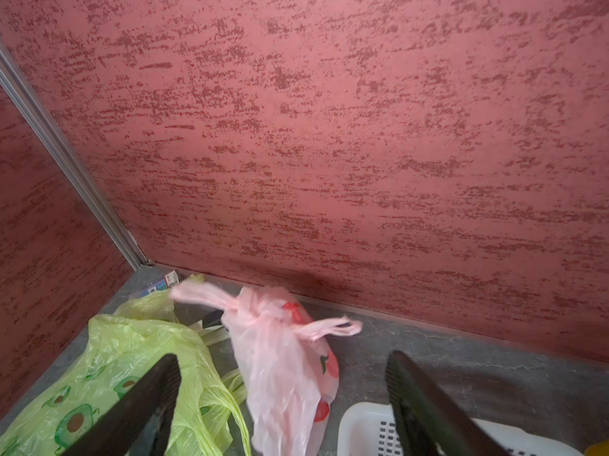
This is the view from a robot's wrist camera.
In the pointing direction, the distance still to close between the jaws and the knot near (246, 312) is 208 mm.
